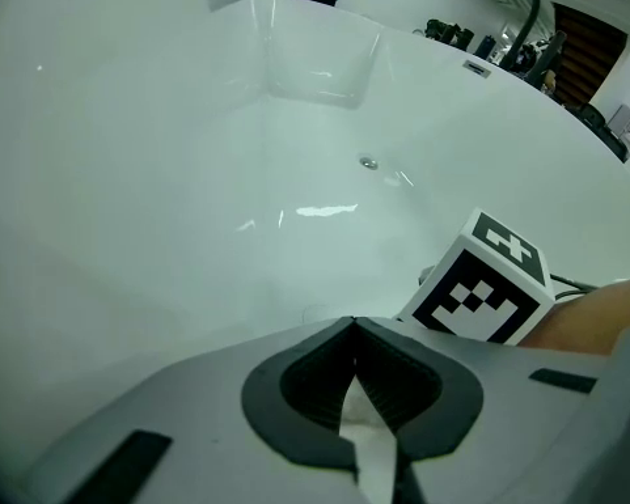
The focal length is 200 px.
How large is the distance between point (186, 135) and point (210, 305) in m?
0.45

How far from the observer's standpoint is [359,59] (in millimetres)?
663

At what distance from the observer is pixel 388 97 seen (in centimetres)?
63.9

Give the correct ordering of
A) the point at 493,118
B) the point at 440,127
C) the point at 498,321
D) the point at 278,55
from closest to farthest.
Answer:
1. the point at 498,321
2. the point at 493,118
3. the point at 440,127
4. the point at 278,55

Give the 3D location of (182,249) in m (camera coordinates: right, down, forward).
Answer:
(-0.226, 0.001, 0.320)

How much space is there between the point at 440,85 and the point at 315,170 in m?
0.51

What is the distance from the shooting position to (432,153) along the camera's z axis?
19.41 inches

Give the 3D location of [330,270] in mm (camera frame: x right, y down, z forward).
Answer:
(29, 35, 376)

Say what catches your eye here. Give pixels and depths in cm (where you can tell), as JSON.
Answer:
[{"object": "round overflow fitting", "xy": [370, 161], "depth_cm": 60.2}, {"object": "curved faucet", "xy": [536, 0]}]

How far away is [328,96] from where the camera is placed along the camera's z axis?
755 millimetres

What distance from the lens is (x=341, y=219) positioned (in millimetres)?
445

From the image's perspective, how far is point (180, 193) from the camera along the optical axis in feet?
1.22

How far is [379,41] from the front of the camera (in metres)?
0.60

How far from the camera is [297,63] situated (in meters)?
0.65

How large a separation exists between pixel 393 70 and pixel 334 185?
2.158 ft

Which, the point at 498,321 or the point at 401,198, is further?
the point at 401,198

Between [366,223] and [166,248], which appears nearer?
[166,248]

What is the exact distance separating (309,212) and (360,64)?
2.824 ft
